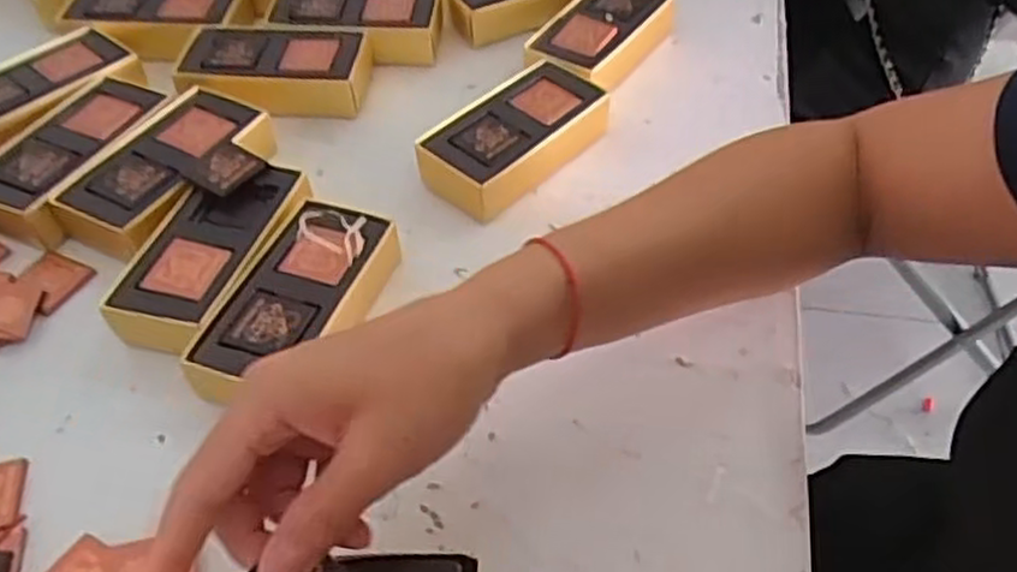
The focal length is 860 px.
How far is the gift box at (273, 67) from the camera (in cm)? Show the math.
Opposite edges: (176, 65), (371, 75)
True size ≈ 12.7 cm
Size in pixels = √((371 − 176)² + (75 − 65)²) = 195 px
Depth = focal length × true size / size in pixels = 860 × 12.7 / 195 = 56.0 cm
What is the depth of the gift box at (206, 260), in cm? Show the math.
Opposite edges: (272, 165), (125, 343)
True size ≈ 12.1 cm
Size in pixels = √((272 − 125)² + (343 − 165)²) = 231 px
Depth = focal length × true size / size in pixels = 860 × 12.1 / 231 = 45.0 cm
